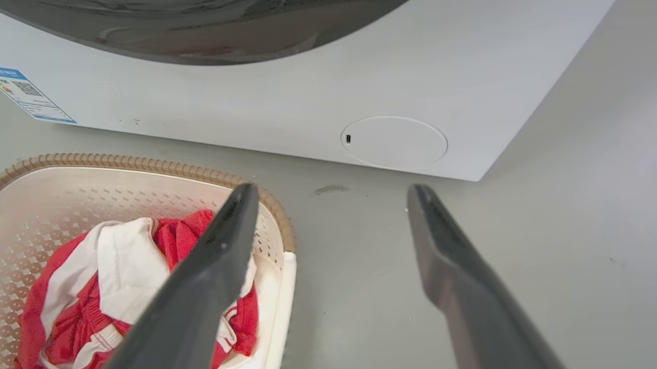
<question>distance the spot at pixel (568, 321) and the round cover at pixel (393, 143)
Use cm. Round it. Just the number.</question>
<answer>26</answer>
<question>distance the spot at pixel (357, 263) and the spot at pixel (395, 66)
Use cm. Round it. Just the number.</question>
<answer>23</answer>
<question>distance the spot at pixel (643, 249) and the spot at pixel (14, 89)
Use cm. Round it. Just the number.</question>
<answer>78</answer>
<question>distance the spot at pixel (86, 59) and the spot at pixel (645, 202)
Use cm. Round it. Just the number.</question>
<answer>66</answer>
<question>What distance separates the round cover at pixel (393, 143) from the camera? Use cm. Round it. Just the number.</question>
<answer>40</answer>
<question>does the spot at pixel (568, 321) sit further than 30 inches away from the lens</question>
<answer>no</answer>
